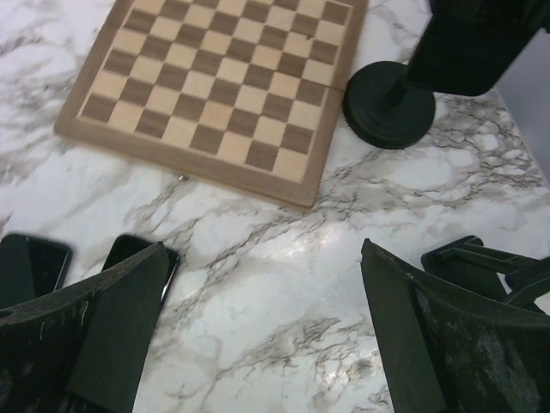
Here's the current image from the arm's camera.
> To hold on to the black round-base stand at <388, 112> with a single half-width crop, which side should I cut away, right or left?
left
> Which border of the frame, right or left, lies nearest the phone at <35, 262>?
left
> Suppose each object is pasted where the other one was. Is the marble now to the left or right of the phone?
left
> Which side edge of the image, right or left, would the black round-base stand at <388, 112> reach if pushed sideways along the longest route out?
left
